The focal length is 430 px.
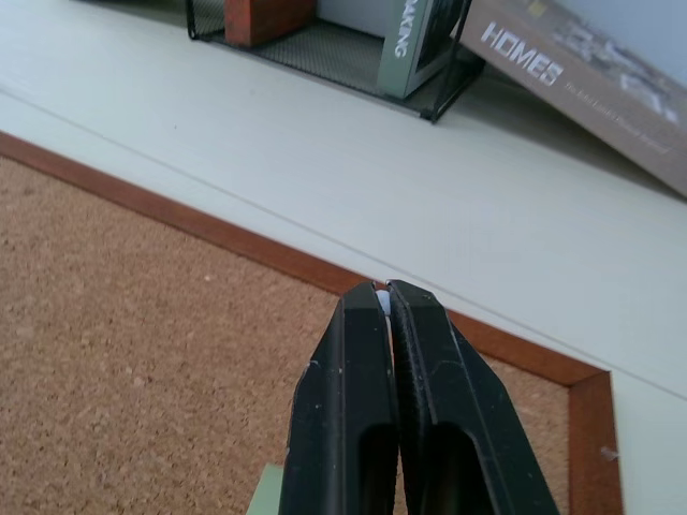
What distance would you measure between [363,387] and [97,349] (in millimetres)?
144

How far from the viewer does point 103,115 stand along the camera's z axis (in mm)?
321

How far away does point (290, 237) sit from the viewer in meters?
0.246

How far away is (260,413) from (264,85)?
1.092 ft

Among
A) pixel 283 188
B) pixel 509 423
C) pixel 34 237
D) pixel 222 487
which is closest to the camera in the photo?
pixel 509 423

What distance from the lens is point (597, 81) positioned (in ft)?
1.130

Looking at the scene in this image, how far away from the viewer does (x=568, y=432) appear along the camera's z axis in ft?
0.545

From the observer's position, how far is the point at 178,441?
0.473 ft

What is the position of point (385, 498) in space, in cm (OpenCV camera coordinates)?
(0.7, 3.6, 6.2)

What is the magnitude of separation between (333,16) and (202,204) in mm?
441

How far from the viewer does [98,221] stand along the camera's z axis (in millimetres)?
219

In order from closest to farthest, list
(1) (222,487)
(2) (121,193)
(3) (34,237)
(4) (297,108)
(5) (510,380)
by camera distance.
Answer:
(1) (222,487) → (5) (510,380) → (3) (34,237) → (2) (121,193) → (4) (297,108)

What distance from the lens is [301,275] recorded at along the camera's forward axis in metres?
0.208

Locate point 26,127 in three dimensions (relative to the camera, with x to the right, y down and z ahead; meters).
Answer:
(-0.220, -0.092, 0.294)

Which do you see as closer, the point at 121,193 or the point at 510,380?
the point at 510,380

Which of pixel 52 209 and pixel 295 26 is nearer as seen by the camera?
pixel 52 209

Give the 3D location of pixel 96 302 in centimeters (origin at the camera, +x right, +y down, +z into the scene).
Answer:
(-10.5, 1.9, 18.2)

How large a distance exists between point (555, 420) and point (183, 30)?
0.524m

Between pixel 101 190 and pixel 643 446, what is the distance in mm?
295

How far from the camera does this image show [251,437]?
14.9 cm

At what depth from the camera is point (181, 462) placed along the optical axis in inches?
5.47

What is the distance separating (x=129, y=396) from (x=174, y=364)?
0.76 inches

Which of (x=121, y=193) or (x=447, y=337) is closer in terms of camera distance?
(x=447, y=337)
